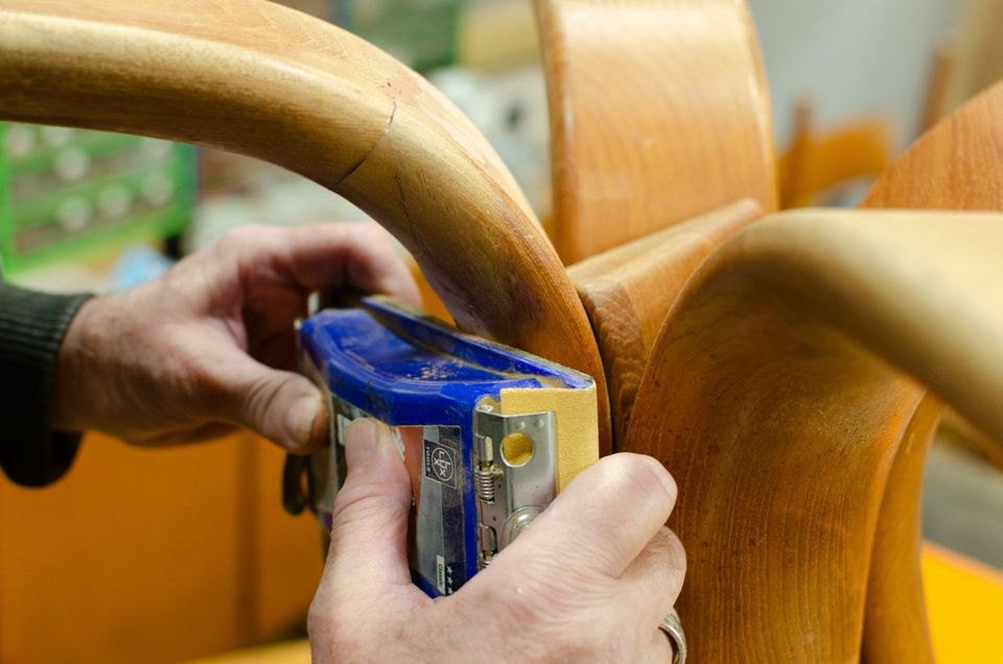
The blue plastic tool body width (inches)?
4.0 inches
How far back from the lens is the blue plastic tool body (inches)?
22.7 inches
